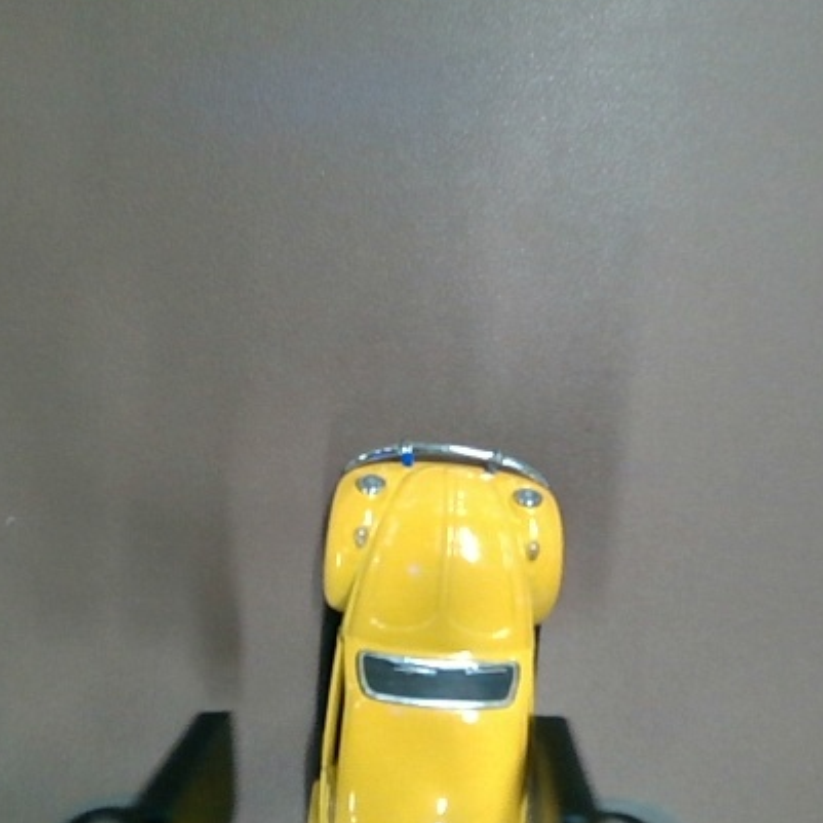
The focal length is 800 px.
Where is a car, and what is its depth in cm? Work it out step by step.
Position in the image: (442, 573)
Opposite edges: (328, 693), (533, 708)
Size in the image = sqrt((533 - 328)**2 + (708 - 693)**2) = 206 px
Physical size ~ 3.6 cm
Distance = focal length * physical size / size in the image = 800 * 3.6 / 206 = 14.0 cm
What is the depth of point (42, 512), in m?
0.164
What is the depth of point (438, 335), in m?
0.166
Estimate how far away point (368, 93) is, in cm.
16.0
